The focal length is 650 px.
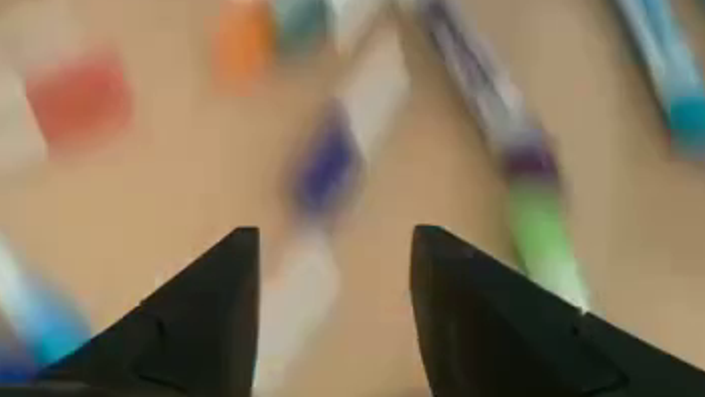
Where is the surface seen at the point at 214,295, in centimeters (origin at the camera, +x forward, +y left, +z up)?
(7.9, 1.7, -1.2)

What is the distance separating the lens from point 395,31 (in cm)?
28.1

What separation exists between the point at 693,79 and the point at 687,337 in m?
0.114

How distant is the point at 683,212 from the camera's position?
273mm

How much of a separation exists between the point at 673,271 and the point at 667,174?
0.043 meters

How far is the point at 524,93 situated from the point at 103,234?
179 mm

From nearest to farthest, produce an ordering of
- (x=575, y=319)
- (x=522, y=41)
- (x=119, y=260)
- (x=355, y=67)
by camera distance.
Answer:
1. (x=575, y=319)
2. (x=119, y=260)
3. (x=355, y=67)
4. (x=522, y=41)

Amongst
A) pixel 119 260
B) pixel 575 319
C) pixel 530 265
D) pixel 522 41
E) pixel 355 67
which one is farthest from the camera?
pixel 522 41

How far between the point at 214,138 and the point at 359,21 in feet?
0.290

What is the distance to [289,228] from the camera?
226mm

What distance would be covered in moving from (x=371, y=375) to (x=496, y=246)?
0.222 feet

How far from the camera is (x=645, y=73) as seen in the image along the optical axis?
0.305 m

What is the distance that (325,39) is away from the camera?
27.0 cm

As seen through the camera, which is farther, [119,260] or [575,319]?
[119,260]

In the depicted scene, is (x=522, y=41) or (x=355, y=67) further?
(x=522, y=41)

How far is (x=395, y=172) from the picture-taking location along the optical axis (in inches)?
9.76

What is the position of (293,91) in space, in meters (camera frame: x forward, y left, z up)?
(0.254, 0.024, 0.042)

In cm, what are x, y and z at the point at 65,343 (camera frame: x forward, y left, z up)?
(18.1, 8.2, -4.2)

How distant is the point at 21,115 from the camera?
0.714 feet

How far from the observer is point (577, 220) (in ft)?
0.846

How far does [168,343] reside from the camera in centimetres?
6.6

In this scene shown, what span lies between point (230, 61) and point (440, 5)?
0.102 m
